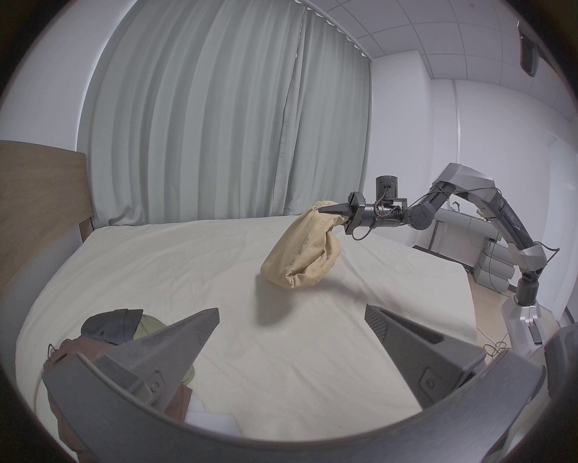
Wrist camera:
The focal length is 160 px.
Give me the depth of the surface at (346, 248). Measure in mm. No need to be exact. Don't use digits.
Answer: eight hundred eleven millimetres
Is distance camera to the surface at (341, 192) smaller than 3000 millimetres? Answer yes or no.
Answer: yes
In this picture, how far from the camera is the surface at (259, 239) (mm)? No need to be exact. Don't use digits.
Answer: eight hundred twenty-one millimetres
Depth estimate for the surface at (347, 327), please. Measure in mm. No need to be exact. Don't use digits.
Answer: three hundred thirty millimetres
Taking depth into account, what's the distance between the surface at (267, 315) and the surface at (341, 192) (mm)? No need to be exact. Don't use digits.
Answer: one thousand seven hundred seventy-one millimetres
Could you estimate how far the surface at (360, 246) is from the camera (mm)? No need to be exact. Don't use digits.
Answer: eight hundred seventy-one millimetres
How far into the scene is the surface at (338, 171), counting from the camera (mm)? No need to be exact. Don't use digits.
Answer: one thousand six hundred ninety-one millimetres
